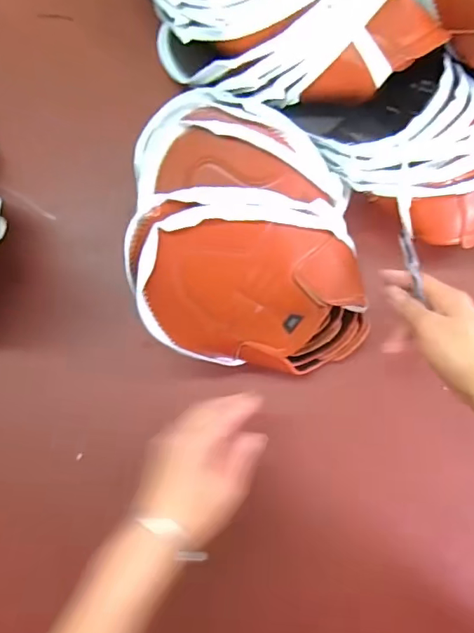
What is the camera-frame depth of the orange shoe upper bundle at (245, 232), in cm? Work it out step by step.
Opposite edges: (230, 95), (230, 367)
Actual size parallel to the image plane ≈ 27.2 cm
Apparent size = 367 - 95 = 272 px
Focal length ≈ 490 px
Distance from the camera = focal length × actual size / apparent size = 490 × 27.2 / 272 = 49.0 cm
